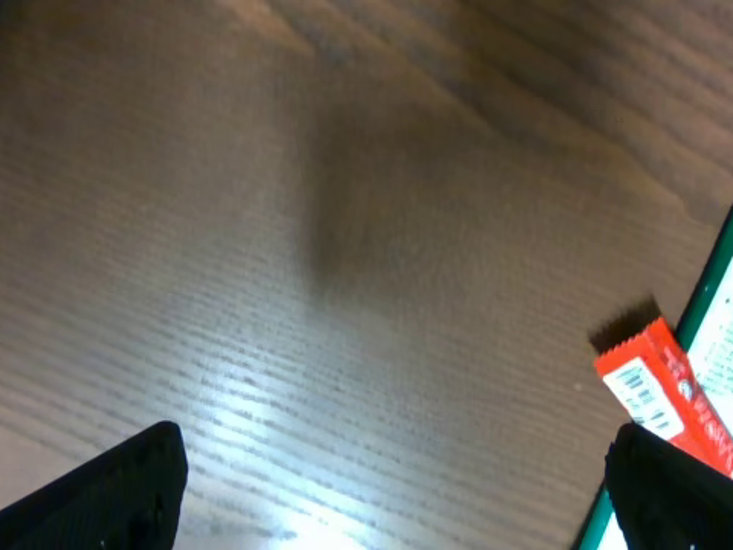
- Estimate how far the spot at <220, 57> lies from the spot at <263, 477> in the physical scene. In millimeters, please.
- Approx. 166 millimeters
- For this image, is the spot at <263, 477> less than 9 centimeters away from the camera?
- No
